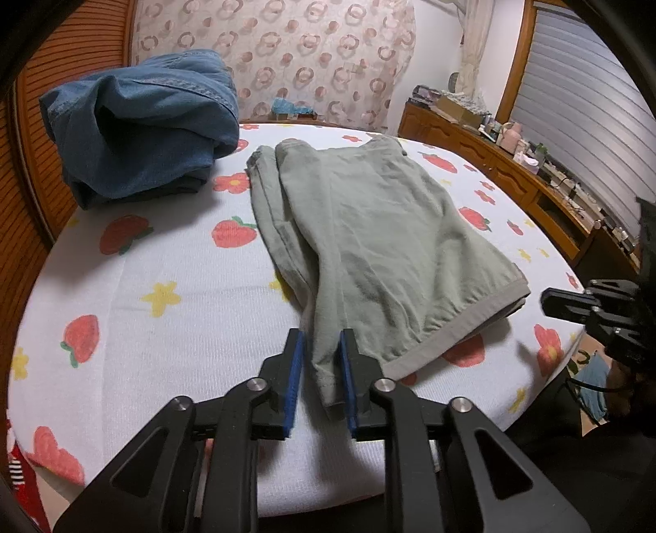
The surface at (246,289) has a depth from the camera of 14.2 cm.
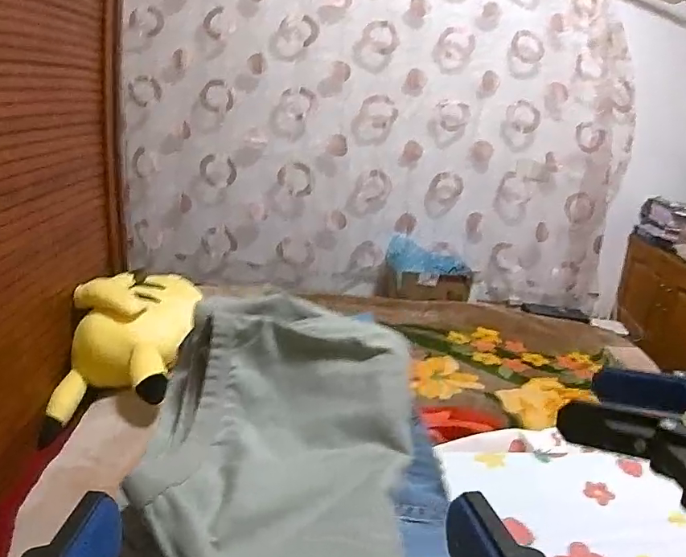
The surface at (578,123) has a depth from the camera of 191.0 cm.
